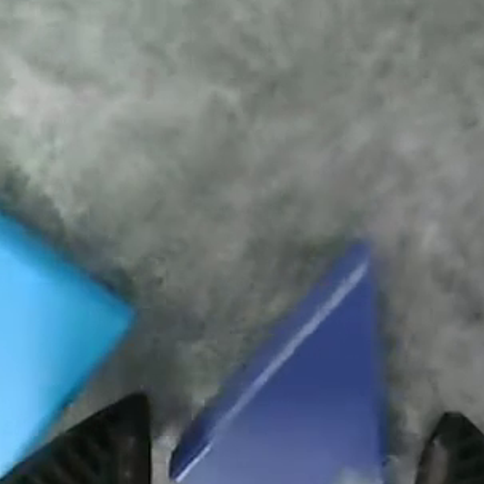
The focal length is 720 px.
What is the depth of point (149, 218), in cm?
10.8
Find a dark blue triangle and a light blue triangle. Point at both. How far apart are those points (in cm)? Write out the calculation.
Dark blue triangle: at (312, 388), depth ≈ 10.9 cm
Light blue triangle: at (18, 317), depth ≈ 10.3 cm
Offset in the image plane ≈ 4.4 cm
Depth offset = 10.9 − 10.3 = 0.6 cm
Total distance = √(offset in the image plane² + depth offset²) = √(4.4² + 0.6²) = 4.4 cm
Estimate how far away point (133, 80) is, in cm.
10.0
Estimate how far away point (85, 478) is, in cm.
10.3
